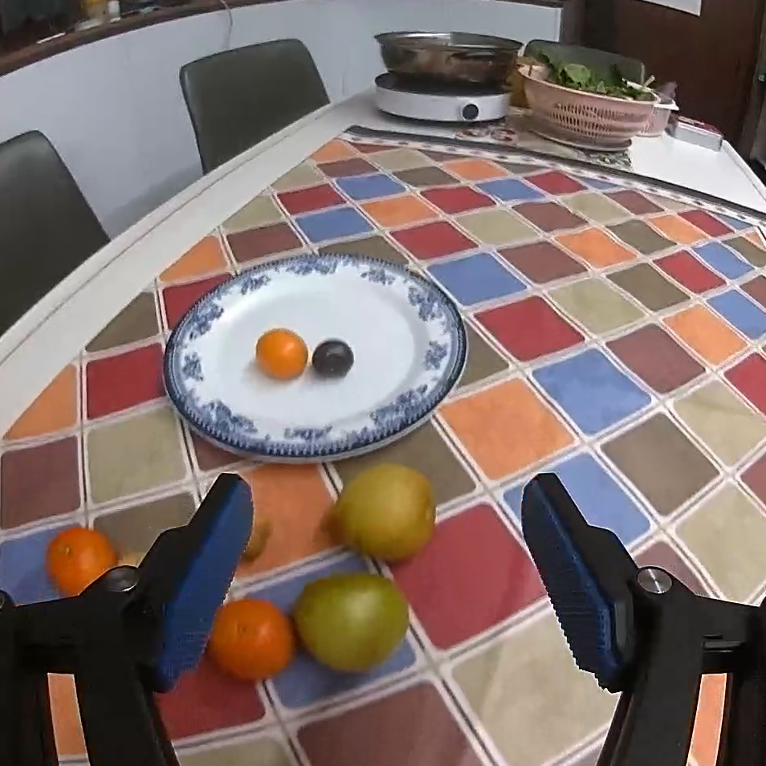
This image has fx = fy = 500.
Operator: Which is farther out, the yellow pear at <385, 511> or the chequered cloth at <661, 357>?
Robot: The chequered cloth
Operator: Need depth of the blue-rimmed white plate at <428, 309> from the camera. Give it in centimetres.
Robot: 38.1 cm
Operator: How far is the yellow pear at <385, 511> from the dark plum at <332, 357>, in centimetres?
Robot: 13.3 cm
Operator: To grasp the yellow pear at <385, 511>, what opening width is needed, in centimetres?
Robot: 4.8 cm
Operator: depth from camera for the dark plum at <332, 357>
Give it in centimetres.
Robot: 32.7 cm
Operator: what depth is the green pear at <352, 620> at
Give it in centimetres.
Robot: 17.9 cm
